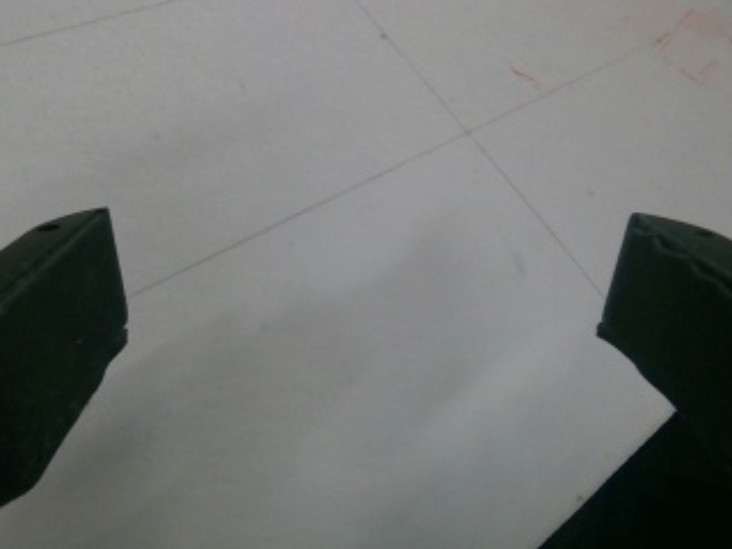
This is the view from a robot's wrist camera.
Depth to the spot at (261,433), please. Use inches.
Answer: About 4.7 in.
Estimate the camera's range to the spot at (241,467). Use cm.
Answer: About 11.5 cm.
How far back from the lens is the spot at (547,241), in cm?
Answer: About 16.6 cm.
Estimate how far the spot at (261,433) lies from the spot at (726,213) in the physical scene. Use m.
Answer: About 0.186 m.
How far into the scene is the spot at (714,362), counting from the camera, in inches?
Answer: About 2.7 in.
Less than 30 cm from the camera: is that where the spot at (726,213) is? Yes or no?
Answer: Yes.
